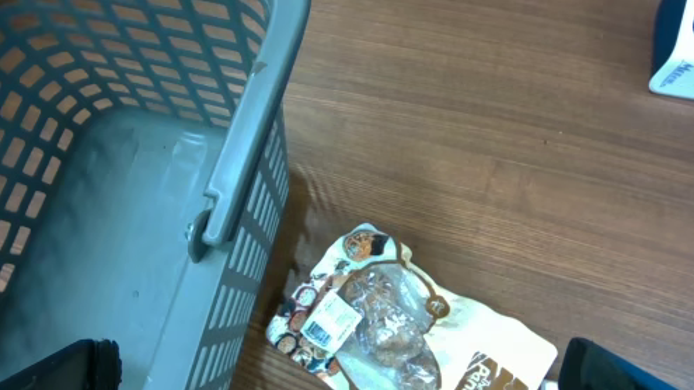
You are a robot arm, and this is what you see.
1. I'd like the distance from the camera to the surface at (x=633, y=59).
51.2 cm from the camera.
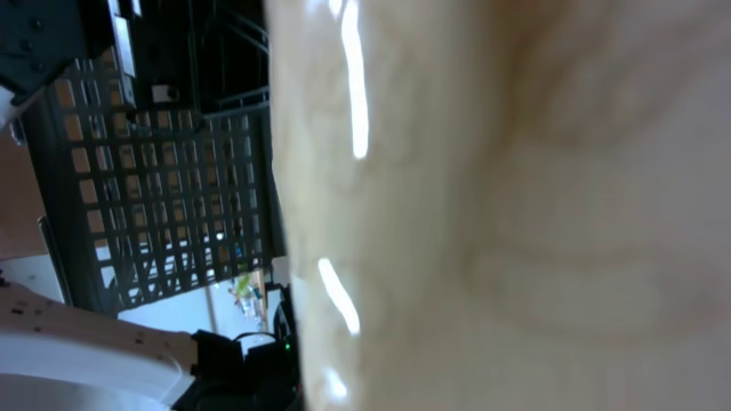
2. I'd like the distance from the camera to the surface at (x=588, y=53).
7.2 cm from the camera.
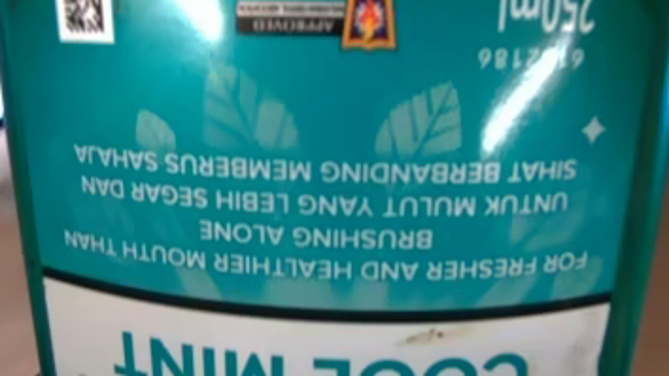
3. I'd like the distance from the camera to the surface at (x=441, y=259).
5.7 cm from the camera.
